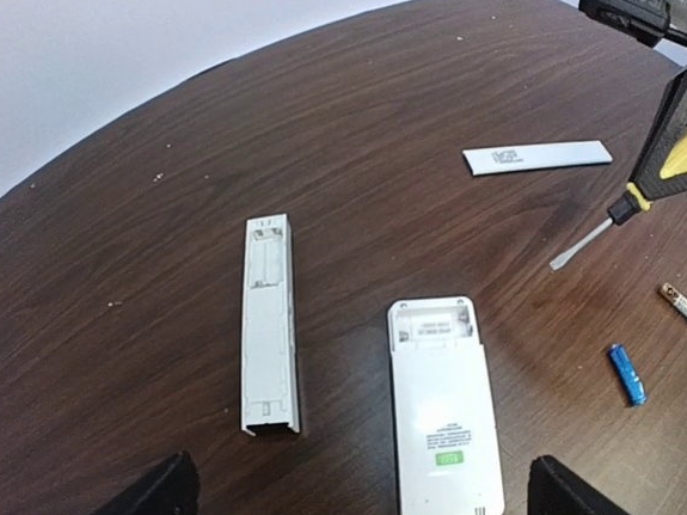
camera to point (x=394, y=355) longer than camera to point (x=165, y=128)? Reply YES or NO.
=> NO
What depth would a depth sensor at the camera report for point (x=286, y=117)?
=> 39.4 cm
Are the camera and point (x=204, y=11) separated by more than 33 cm? Reply YES or NO.
=> YES
From the camera, how far is point (x=350, y=359)?
=> 24.5 cm
What depth does the camera see point (x=509, y=140) at?
=> 34.5 cm
